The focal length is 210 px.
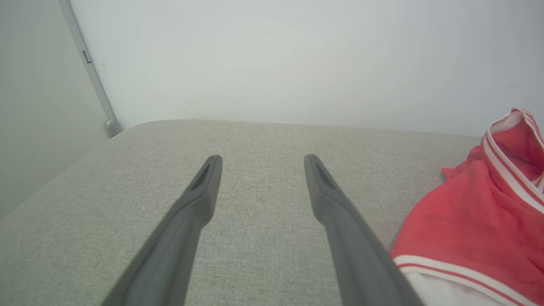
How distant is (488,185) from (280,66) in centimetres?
49.1

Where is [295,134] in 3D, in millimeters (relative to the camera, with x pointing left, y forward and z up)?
(-48, 394, 22)

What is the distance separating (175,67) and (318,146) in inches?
19.78

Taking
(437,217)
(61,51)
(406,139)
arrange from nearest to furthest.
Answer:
1. (437,217)
2. (406,139)
3. (61,51)

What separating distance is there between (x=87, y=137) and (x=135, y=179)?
1.751 ft

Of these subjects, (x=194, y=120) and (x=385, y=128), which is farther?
(x=385, y=128)

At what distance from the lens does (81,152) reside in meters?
0.62

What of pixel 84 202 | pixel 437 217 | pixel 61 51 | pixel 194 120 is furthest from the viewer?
pixel 61 51

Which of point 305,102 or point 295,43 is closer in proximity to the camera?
point 295,43

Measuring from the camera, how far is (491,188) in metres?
0.20

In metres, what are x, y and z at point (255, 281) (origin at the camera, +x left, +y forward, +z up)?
(0.012, 0.172, -0.114)

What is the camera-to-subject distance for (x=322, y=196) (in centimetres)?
8.2

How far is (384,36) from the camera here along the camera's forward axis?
19.62 inches

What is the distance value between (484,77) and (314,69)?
44.4cm

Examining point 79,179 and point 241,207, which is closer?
point 241,207

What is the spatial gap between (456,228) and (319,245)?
123 mm

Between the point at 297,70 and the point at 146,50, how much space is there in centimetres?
43.9

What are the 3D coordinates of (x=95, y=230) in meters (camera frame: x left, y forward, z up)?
(0.187, 0.214, -0.090)

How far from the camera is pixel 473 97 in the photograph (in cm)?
54.1

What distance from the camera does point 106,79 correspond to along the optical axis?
65.8 cm

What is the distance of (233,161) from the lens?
310mm

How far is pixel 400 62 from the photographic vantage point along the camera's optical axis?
52.3cm

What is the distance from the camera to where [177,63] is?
23.63 inches
